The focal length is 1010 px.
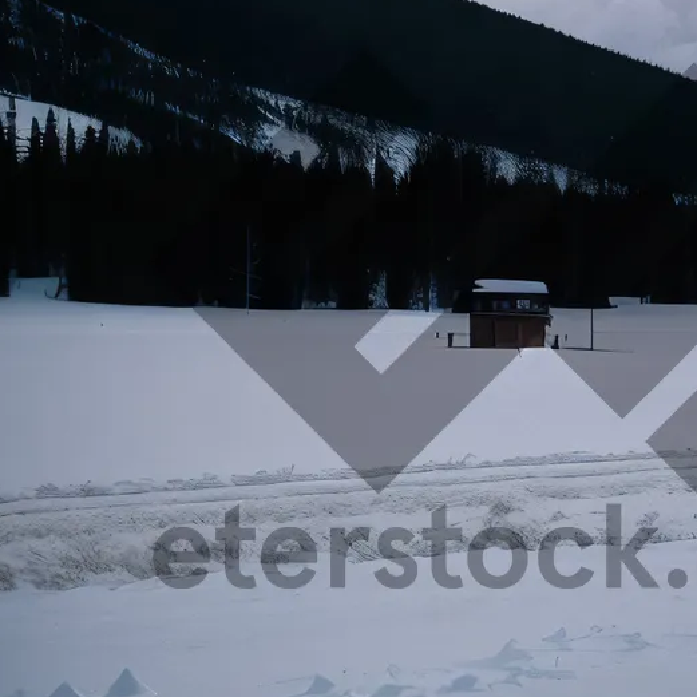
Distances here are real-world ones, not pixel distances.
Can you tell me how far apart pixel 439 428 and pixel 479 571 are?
10.6 m

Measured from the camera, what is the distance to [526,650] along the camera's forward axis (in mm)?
8333

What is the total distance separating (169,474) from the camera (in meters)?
17.3

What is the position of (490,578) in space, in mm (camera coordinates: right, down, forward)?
(1564, 2492, 10936)

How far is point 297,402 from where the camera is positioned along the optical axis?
26.3 meters

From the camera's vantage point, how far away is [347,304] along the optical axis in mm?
65238

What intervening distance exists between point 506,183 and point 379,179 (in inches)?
397

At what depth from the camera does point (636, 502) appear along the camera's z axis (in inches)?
561

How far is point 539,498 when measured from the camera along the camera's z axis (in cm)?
1466

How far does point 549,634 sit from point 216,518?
6.22m

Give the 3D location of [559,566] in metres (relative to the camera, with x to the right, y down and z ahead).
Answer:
(2.40, 2.47, 11.25)

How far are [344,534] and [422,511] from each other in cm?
166

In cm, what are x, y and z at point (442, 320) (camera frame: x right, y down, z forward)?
(543, -158, 5698)

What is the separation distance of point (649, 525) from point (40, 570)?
729cm

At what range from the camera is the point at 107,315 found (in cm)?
5384

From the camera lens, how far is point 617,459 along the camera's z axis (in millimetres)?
17711

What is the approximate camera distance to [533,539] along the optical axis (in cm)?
1249
